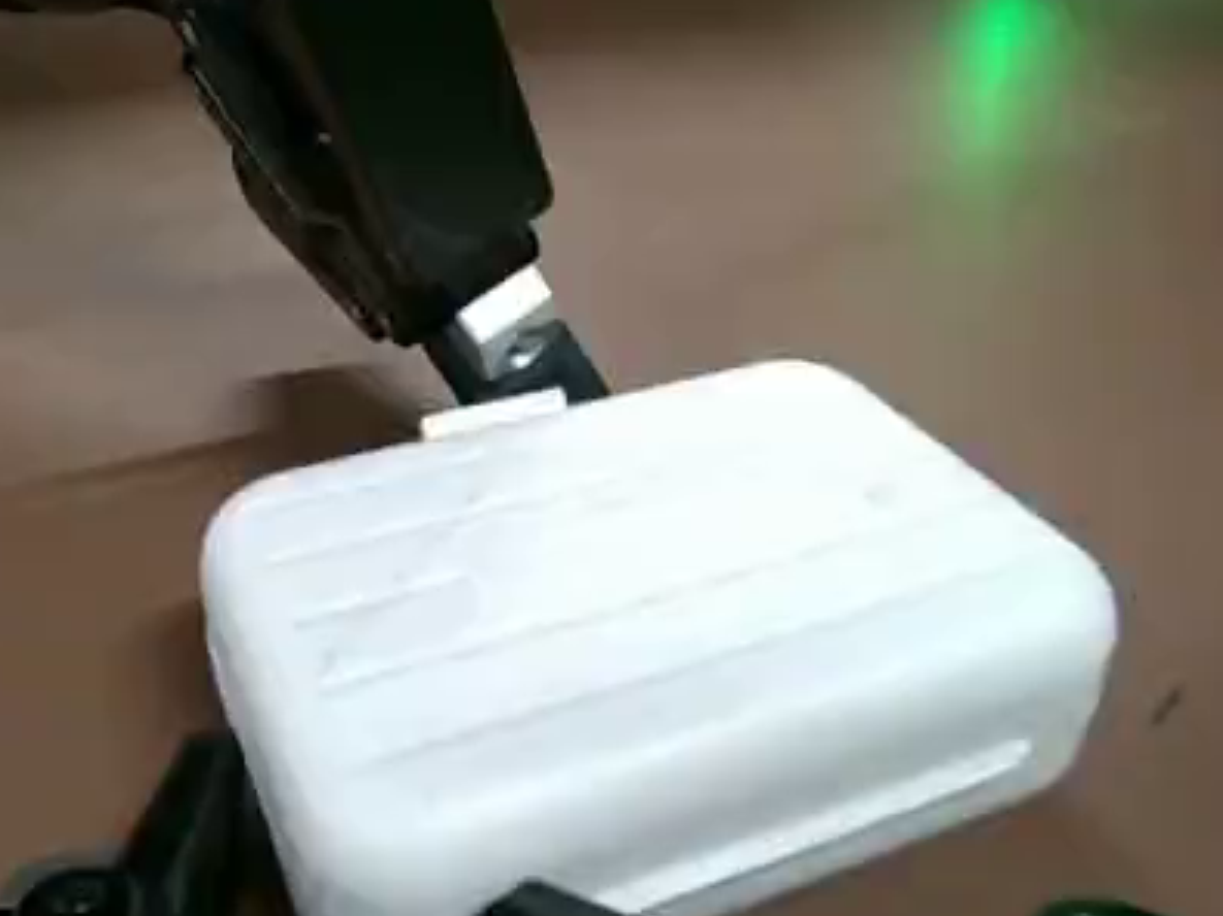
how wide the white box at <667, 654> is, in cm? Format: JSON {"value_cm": 6.6}
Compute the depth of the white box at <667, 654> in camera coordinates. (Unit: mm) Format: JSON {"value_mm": 134}
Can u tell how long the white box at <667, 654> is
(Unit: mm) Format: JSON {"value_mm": 101}
